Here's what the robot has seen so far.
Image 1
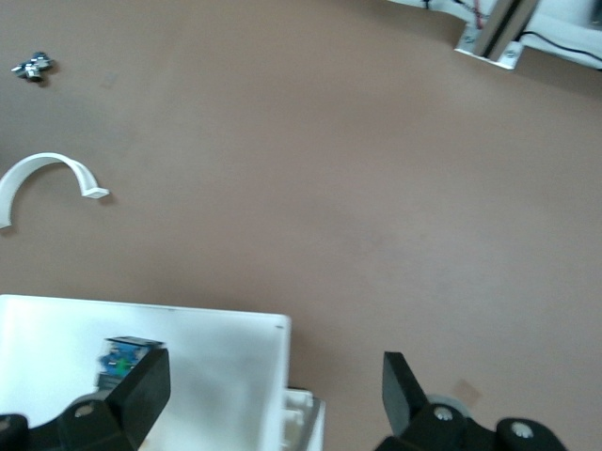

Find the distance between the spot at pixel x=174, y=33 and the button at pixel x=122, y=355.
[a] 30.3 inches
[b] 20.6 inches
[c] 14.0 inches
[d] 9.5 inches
b
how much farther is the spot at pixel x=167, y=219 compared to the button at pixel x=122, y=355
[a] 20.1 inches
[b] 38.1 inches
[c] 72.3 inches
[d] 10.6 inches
d
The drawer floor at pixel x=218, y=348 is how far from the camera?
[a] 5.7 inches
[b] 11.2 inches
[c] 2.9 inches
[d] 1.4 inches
b
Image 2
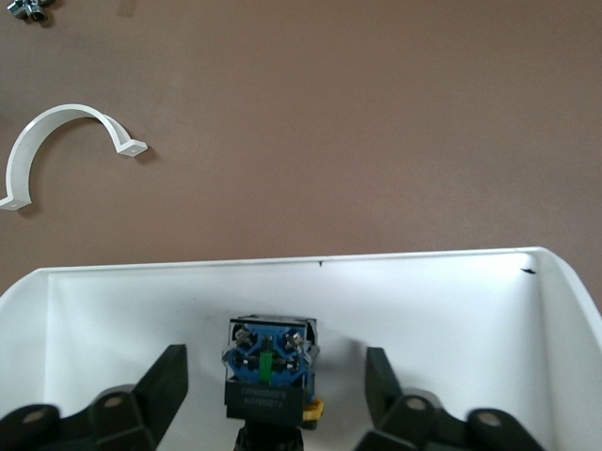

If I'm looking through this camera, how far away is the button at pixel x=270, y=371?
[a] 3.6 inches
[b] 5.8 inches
b
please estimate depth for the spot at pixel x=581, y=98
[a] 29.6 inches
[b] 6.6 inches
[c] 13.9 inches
c
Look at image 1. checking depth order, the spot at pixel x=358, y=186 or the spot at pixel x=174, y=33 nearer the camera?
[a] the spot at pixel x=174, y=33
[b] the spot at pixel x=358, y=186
b
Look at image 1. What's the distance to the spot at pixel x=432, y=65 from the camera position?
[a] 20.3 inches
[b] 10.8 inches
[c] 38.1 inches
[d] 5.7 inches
a
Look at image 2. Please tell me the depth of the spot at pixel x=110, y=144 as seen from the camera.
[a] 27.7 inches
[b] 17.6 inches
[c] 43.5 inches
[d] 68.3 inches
b
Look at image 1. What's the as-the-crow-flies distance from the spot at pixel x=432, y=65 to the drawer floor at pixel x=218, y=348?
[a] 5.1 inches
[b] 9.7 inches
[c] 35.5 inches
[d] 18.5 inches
d
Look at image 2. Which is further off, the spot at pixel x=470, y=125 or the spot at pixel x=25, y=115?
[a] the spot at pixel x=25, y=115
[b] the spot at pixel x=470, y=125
a
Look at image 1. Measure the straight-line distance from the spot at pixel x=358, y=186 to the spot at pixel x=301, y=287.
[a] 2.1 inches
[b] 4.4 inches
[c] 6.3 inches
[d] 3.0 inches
c
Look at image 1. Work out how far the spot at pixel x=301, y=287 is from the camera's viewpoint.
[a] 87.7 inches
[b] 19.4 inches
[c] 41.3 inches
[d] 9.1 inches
b
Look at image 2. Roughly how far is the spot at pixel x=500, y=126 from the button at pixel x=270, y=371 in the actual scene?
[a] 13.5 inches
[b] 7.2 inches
a
